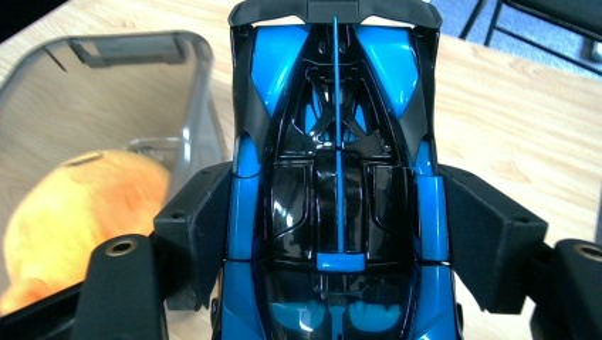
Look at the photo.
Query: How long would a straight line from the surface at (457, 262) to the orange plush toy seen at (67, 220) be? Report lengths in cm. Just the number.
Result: 24.3
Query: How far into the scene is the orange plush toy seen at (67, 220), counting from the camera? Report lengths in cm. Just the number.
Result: 21.3
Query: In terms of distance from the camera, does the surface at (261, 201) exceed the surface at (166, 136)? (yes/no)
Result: no
